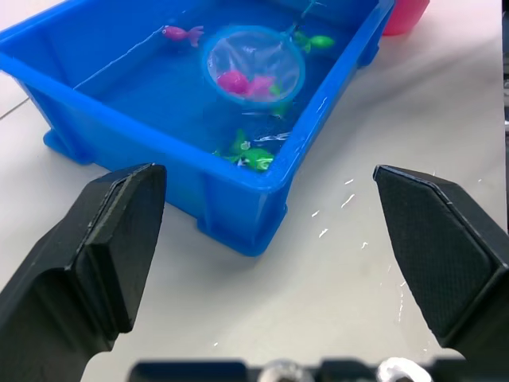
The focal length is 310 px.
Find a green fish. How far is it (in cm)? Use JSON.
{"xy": [316, 41], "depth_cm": 29.9}
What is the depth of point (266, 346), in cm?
17.5
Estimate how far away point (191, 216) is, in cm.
21.1
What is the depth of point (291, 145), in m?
0.150
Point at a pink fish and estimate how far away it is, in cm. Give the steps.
Location: (176, 33)
Edge pixels: (164, 36), (199, 37)
Apparent size = sqrt((199 - 164)^2 + (37 - 36)^2) = 35 px
Real size ≈ 3.1 cm
Depth = focal length * real size / apparent size = 310 * 3.1 / 35 = 27.5 cm
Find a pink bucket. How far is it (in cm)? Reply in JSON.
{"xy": [409, 11], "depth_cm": 31.9}
